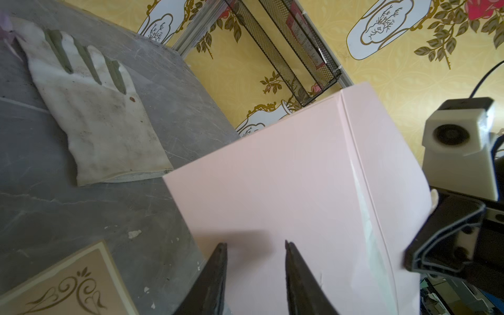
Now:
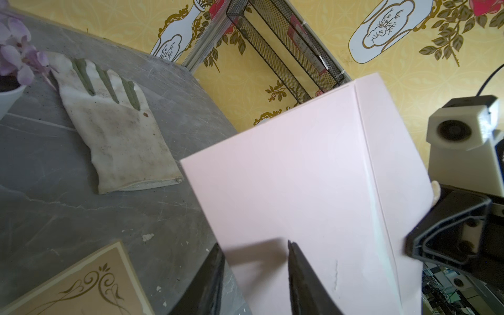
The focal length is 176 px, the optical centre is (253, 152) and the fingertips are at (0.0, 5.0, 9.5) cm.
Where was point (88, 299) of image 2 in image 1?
[64, 309]
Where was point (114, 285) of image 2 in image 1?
[95, 292]
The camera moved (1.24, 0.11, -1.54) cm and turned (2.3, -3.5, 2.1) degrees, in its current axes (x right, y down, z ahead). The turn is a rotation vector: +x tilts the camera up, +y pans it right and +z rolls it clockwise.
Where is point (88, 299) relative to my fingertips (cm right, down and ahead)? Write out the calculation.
Match in image 1: (64, 309)
Lens distortion: small
Without the rotation = (64, 309) rotated by (-2.3, 3.5, -2.1) degrees = (85, 319)
Disparity in y = 319 - 299 = 20 px
Pixels from centre = 319 - 152 = 167 px
Depth = (focal length * move down - pixels from centre * move ahead) / disparity = (176 * 0.11 - 167 * (-1.54)) / 20 = (19.36 - (-257.18)) / 20 = 276.54 / 20 = 13.8 cm
Right of the camera: about -12.9 cm
Down from the camera: about 10.8 cm
Offset = (right, down, depth) - fingertips = (-12.9, 10.8, 13.8) - (0.0, 5.0, 9.5) = (-12.9, 5.8, 4.3) cm
Is that point where the fingertips would close? no
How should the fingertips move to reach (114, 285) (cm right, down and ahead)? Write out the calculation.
Match in image 1: (95, 292)
Lens distortion: small
Without the rotation = (95, 292) rotated by (-2.3, 3.5, -2.1) degrees = (114, 302)
Disparity in y = 302 - 285 = 17 px
Pixels from centre = 302 - 152 = 150 px
Depth = (focal length * move down - pixels from centre * move ahead) / disparity = (176 * 0.11 - 150 * (-1.54)) / 17 = (19.36 - (-231)) / 17 = 250.36 / 17 = 14.7 cm
Right of the camera: about -11.7 cm
Down from the camera: about 10.4 cm
Offset = (right, down, depth) - fingertips = (-11.7, 10.4, 14.7) - (0.0, 5.0, 9.5) = (-11.7, 5.4, 5.2) cm
Is that point where the fingertips would close? no
